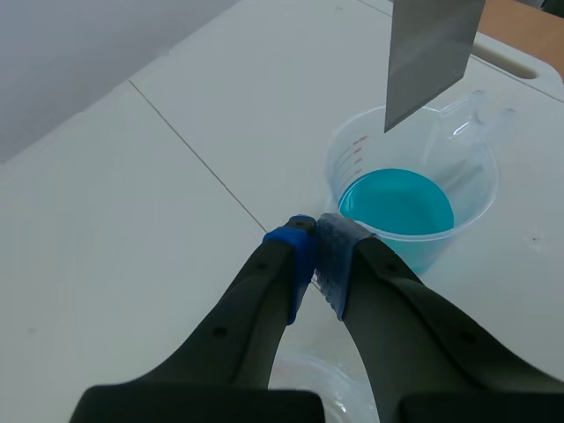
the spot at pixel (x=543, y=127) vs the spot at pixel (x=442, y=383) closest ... the spot at pixel (x=442, y=383)
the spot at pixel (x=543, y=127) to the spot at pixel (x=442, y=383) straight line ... 29.8 cm
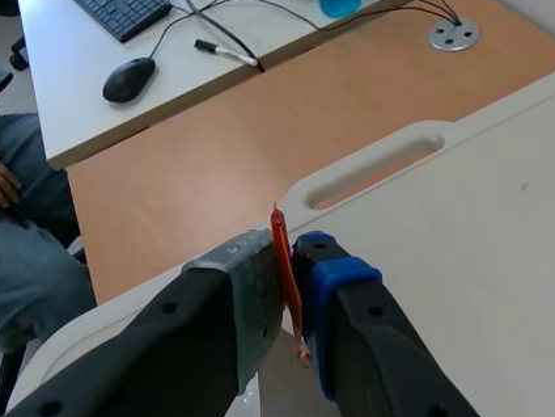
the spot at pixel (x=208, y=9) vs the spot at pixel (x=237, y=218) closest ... the spot at pixel (x=237, y=218)
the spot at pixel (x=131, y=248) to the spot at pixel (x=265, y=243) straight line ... 57.7 cm
